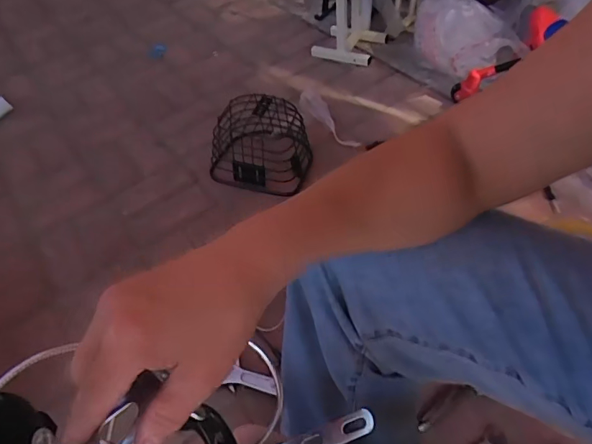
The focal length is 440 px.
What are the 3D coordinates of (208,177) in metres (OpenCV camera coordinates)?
(-0.216, -0.110, 1.062)

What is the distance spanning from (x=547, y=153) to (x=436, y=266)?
0.385 ft

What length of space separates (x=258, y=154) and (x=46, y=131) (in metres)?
0.724

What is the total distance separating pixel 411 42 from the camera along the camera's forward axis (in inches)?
52.24

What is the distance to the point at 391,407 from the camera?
485 mm

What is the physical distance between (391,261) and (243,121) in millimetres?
791

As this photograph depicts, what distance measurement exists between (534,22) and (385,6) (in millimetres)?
583

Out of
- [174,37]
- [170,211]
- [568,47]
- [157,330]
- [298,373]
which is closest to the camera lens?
[157,330]

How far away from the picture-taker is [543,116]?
0.891 feet

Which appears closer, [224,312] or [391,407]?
[224,312]

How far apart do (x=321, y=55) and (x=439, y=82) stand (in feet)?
1.176

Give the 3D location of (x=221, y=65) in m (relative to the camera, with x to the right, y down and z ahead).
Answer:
(-0.235, -0.497, 1.349)

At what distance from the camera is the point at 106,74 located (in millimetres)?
1264

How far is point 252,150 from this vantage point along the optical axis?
38.03 inches

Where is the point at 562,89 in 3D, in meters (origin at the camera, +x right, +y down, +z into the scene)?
(0.159, -0.080, 0.264)

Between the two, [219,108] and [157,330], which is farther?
[219,108]

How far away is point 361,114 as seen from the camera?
46.93 inches

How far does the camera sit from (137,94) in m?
1.267

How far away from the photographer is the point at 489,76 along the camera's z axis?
41.81 inches

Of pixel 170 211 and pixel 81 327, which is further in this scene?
pixel 170 211

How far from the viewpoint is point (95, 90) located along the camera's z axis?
127.2 centimetres

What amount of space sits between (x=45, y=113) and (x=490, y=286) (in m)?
1.319

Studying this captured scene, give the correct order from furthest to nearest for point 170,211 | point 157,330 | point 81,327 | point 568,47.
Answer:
point 170,211 > point 81,327 > point 568,47 > point 157,330
